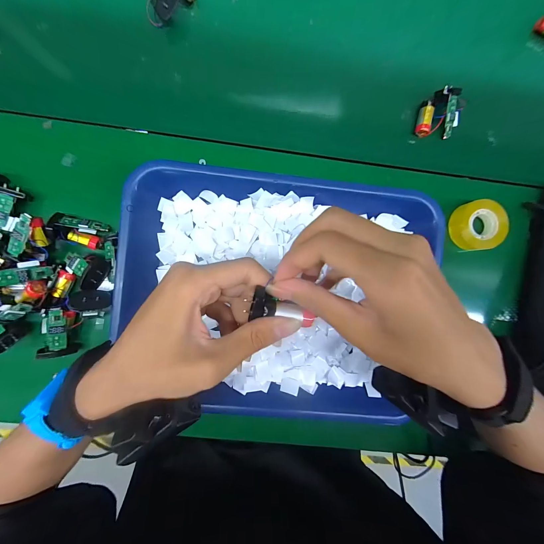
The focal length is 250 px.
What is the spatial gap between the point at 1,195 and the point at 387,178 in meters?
0.612

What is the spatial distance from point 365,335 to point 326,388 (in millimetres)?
166

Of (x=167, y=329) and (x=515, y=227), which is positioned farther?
(x=515, y=227)

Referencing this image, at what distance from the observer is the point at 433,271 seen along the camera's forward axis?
4.94 inches

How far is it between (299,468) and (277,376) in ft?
0.350

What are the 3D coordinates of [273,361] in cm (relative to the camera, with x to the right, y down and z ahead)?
(0.2, 10.1, 27.6)

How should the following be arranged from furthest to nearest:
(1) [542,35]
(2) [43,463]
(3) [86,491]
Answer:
(1) [542,35] → (3) [86,491] → (2) [43,463]

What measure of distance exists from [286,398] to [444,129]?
36.5 centimetres

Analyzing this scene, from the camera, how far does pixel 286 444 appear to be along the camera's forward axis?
0.286 metres

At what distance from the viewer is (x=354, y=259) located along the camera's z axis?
12.5 centimetres

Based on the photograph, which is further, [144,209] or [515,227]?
[515,227]

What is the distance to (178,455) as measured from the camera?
0.287 meters

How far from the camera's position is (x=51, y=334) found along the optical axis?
0.250m

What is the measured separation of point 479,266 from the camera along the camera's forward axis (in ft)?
1.228

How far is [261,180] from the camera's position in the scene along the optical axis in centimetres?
25.4

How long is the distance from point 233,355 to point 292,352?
144 mm

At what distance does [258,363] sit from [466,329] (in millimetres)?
194

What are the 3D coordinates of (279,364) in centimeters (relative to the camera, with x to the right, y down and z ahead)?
(0.9, 10.4, 27.7)

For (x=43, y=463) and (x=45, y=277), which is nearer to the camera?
(x=43, y=463)

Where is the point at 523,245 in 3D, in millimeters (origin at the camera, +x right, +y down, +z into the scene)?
(320, -33, 311)

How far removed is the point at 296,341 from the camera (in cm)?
27.8

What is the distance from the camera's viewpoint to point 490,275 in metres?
0.353

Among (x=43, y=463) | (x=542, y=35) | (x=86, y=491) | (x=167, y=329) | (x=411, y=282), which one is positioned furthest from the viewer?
(x=542, y=35)
